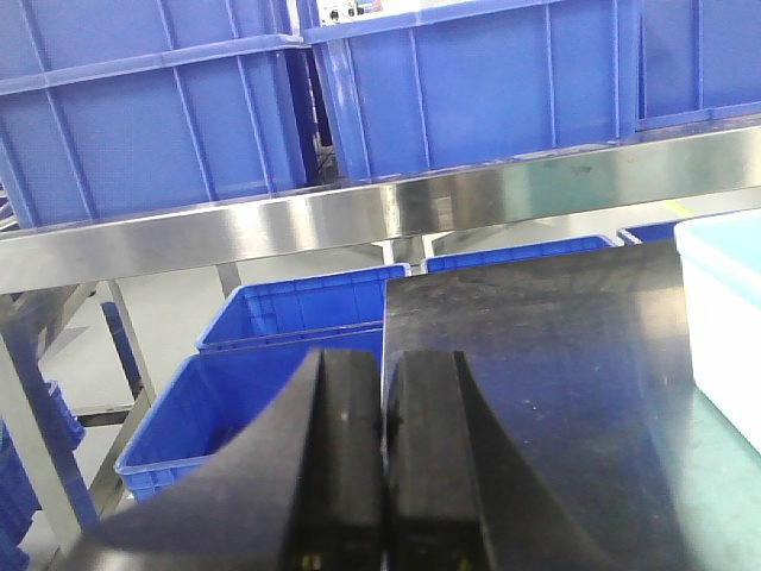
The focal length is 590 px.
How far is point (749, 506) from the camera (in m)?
0.279
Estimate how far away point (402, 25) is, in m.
0.579
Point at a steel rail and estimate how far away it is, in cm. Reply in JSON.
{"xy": [357, 215], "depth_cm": 59.2}
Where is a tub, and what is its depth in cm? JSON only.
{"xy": [727, 309], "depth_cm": 31.1}
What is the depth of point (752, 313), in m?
0.288
